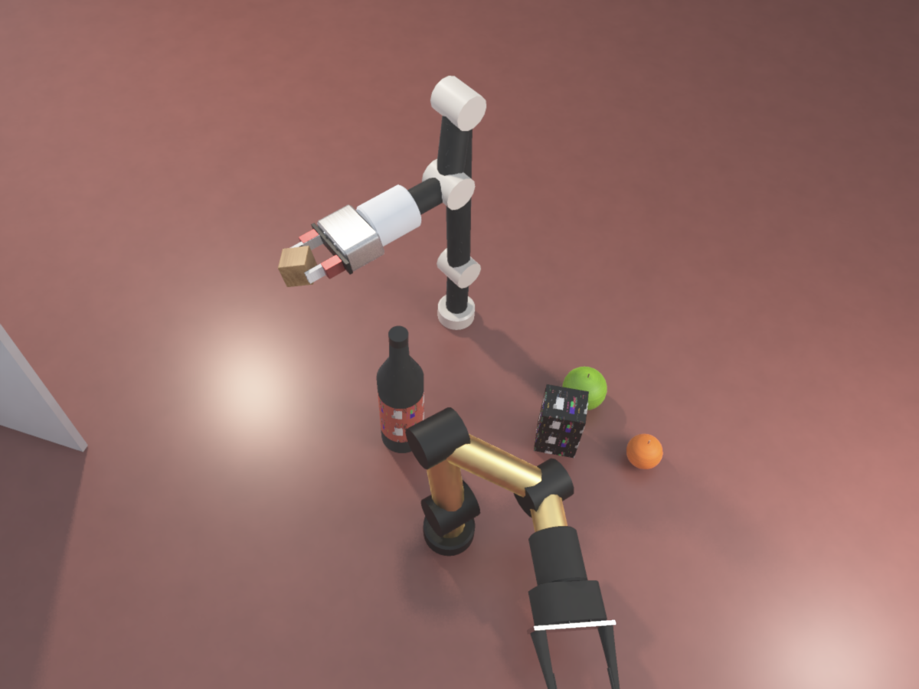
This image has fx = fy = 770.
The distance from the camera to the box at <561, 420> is 1.3 m.
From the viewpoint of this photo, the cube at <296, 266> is 1.1 m away.
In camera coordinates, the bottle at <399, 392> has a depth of 1.2 m.
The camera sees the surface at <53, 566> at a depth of 1.2 m.
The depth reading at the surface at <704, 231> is 1.7 m.
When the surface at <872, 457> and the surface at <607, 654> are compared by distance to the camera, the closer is the surface at <607, 654>.
